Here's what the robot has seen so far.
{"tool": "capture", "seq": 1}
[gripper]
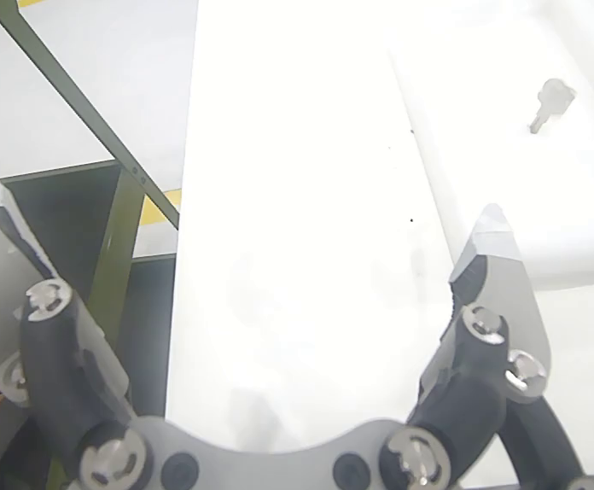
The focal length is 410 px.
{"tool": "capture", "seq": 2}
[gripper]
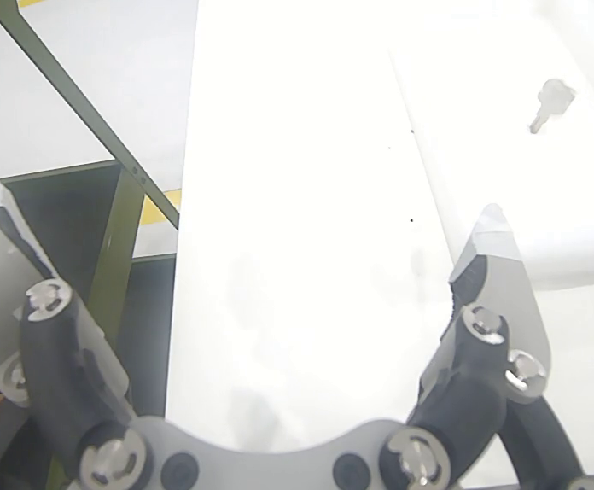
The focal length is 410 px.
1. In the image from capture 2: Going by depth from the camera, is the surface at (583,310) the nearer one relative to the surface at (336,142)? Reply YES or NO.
YES
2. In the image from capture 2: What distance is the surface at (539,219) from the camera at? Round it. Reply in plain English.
Around 28 cm.
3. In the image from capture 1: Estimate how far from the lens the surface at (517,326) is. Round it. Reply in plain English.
I'd say 10 cm.
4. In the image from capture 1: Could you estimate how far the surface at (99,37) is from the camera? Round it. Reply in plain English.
168 cm, roughly.
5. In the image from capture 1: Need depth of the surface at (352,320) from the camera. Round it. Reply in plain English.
It's about 29 cm away.
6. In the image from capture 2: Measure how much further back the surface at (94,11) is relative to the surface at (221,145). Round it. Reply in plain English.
by 143 cm
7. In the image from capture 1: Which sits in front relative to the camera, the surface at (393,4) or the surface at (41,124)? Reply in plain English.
I'd say the surface at (393,4).
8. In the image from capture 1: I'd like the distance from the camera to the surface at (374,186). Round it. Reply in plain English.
It's roughly 33 cm from the lens.
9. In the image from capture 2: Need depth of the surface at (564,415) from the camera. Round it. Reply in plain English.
About 25 cm from the camera.
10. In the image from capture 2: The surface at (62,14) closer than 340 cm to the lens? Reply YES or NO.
YES
